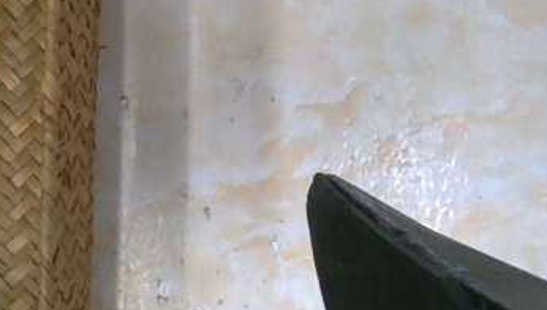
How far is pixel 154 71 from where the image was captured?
0.915 feet

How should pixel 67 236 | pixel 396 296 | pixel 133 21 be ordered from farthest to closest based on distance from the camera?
pixel 133 21, pixel 67 236, pixel 396 296

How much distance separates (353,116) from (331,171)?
0.077 feet

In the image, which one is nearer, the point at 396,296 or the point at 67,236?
the point at 396,296

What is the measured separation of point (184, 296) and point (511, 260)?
0.13 meters

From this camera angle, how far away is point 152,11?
27.6 cm

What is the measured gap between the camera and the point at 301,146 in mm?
283

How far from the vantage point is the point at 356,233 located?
0.13 m

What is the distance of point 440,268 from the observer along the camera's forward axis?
10.2cm

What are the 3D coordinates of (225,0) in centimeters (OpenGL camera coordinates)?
(-2.0, 6.3, -27.7)

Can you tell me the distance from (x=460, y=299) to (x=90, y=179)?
0.652ft

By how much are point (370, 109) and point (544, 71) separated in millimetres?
65

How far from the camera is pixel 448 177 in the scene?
285 mm

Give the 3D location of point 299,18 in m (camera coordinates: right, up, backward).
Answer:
(0.009, 0.055, -0.278)

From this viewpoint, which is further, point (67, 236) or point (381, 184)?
point (381, 184)

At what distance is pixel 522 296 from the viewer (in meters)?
0.09

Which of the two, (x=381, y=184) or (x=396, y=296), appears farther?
(x=381, y=184)

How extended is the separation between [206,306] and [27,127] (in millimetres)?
106

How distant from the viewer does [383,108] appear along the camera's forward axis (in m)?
0.28

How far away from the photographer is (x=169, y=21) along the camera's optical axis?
277 millimetres

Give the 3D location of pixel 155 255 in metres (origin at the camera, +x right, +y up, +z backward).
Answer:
(-0.050, -0.042, -0.286)

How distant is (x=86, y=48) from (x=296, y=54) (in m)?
0.08

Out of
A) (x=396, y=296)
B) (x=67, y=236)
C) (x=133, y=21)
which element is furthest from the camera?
(x=133, y=21)
